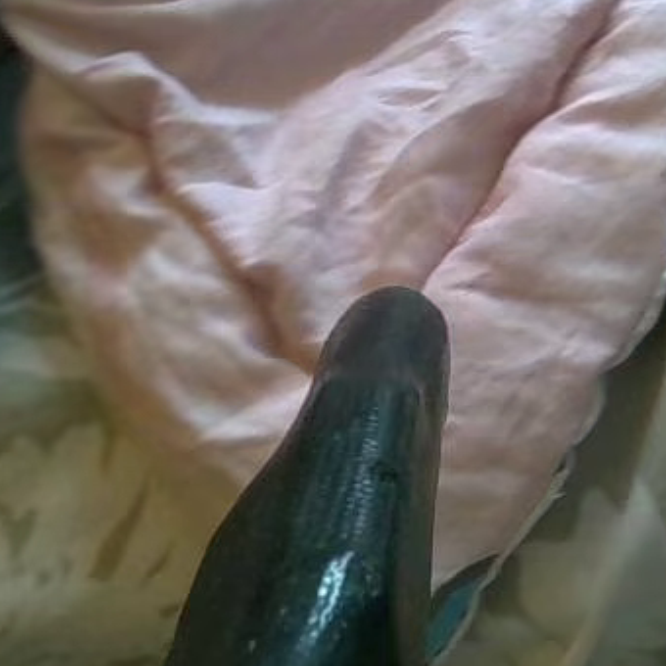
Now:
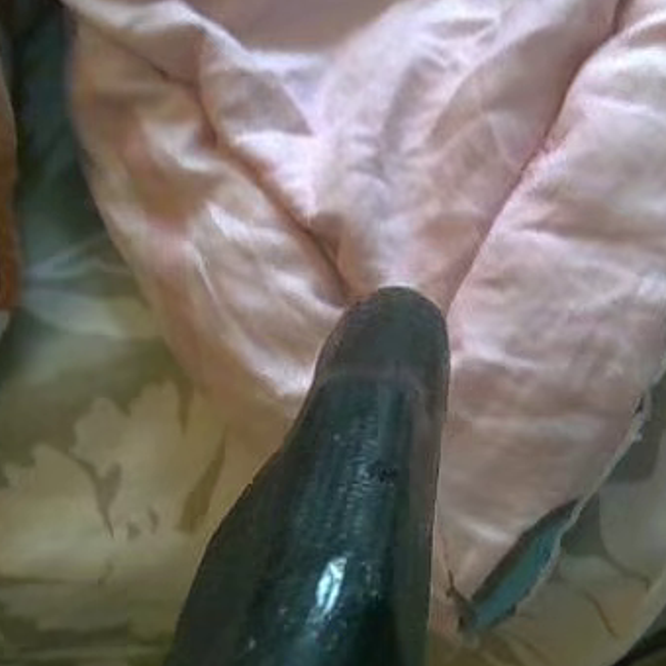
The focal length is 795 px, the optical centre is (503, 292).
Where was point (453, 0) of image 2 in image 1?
[403, 70]
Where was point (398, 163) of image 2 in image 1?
[339, 219]
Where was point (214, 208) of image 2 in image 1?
[154, 253]
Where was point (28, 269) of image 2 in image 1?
out of view
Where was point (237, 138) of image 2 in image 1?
[183, 186]
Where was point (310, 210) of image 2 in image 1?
[249, 260]
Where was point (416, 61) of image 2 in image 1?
[363, 124]
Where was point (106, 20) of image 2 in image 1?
[62, 67]
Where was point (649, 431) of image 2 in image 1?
[571, 490]
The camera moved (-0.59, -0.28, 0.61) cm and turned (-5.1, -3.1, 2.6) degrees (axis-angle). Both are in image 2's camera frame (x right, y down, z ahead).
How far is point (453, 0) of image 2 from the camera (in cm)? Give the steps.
Match in image 1: (403, 70)
Lens distortion: small
Corrected for the turn = (403, 70) rotated by (5.1, 3.1, -2.6) degrees = (432, -3)
Disparity in x = 432 - 453 = -21 px
Pixels from centre = 432 - 503 = -71 px
Depth = (focal length · move right - pixels from centre · move ahead) / disparity = (795 · (-0.59) - (-71) · 0.61) / (-21) = (-469.05 - (-43.31)) / (-21) = -425.74 / (-21) = 20.3 cm
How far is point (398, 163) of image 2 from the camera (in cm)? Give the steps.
Match in image 1: (339, 219)
Lens distortion: small
Corrected for the turn = (339, 219) rotated by (5.1, 3.1, -2.6) degrees = (377, 155)
Disparity in x = 377 - 398 = -21 px
Pixels from centre = 377 - 503 = -126 px
Depth = (focal length · move right - pixels from centre · move ahead) / disparity = (795 · (-0.59) - (-126) · 0.61) / (-21) = (-469.05 - (-76.86)) / (-21) = -392.19 / (-21) = 18.7 cm
